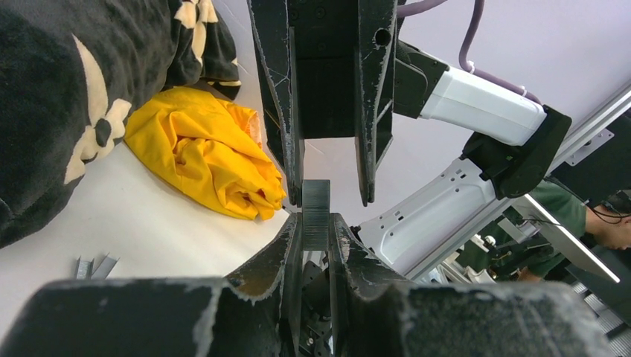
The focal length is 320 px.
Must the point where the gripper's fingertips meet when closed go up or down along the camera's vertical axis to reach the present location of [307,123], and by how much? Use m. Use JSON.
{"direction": "up", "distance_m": 0.055}

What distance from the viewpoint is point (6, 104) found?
22.9 cm

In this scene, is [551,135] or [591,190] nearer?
[551,135]

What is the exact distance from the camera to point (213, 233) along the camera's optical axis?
50.6 centimetres

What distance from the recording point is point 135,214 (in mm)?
426

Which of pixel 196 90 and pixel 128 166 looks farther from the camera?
pixel 196 90

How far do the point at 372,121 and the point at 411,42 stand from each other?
1.986 ft

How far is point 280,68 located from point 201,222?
15.95 inches

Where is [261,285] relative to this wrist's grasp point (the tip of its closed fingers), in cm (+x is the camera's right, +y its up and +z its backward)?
(-1.1, -0.5, 7.9)

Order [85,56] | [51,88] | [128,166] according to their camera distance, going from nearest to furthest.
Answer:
[51,88] → [85,56] → [128,166]

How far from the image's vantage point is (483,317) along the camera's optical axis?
31 mm

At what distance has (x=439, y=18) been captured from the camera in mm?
649

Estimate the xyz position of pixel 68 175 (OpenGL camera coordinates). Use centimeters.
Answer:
(-22.0, 0.3, -27.7)

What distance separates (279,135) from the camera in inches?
7.80

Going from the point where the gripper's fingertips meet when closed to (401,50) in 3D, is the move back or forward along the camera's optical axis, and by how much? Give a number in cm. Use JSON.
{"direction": "forward", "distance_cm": 12.4}

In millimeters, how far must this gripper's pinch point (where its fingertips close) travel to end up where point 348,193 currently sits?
658

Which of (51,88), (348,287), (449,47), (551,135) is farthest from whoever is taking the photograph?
(449,47)

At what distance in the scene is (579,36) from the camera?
2.113ft

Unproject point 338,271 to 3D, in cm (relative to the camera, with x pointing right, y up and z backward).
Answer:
(0.5, -2.4, -8.4)

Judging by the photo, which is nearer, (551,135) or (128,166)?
(551,135)

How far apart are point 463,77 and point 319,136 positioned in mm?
192

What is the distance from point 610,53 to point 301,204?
0.822 m

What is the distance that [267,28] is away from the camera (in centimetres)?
16.0

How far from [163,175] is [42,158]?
26.3 centimetres

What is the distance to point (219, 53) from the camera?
649mm

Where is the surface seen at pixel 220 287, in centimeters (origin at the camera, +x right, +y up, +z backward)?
(-1.1, -1.2, -3.5)

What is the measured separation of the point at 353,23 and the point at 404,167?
0.617 meters
